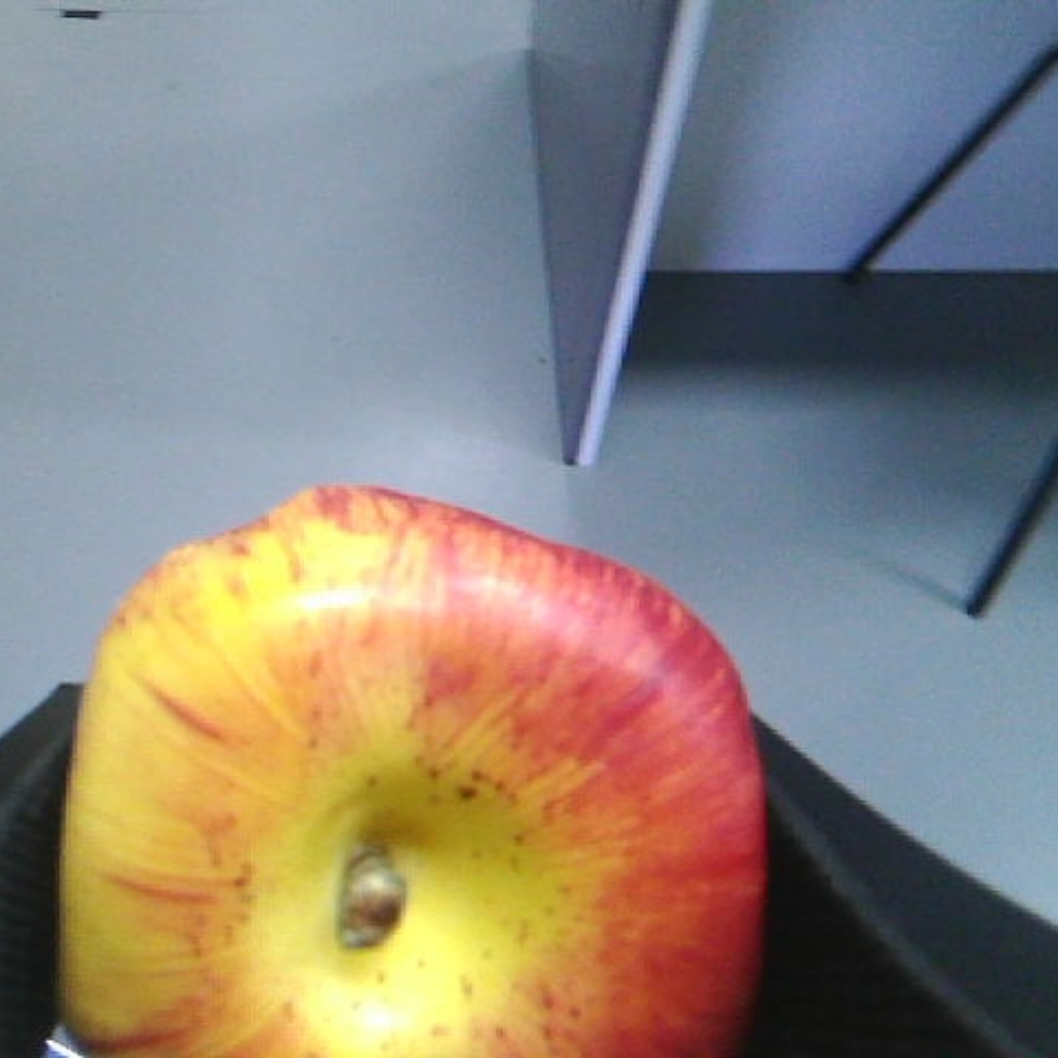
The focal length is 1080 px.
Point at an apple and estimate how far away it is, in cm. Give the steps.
Position in the image: (417, 781)
Edges: (71, 772), (759, 772)
Size in pixels = 759 - 71 = 688 px
True size ≈ 6.4 cm
Distance from the camera = focal length × true size / size in pixels = 1080 × 6.4 / 688 = 10.0 cm
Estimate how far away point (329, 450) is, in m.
1.378
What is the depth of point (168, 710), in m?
0.098
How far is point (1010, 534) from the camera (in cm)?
120.3
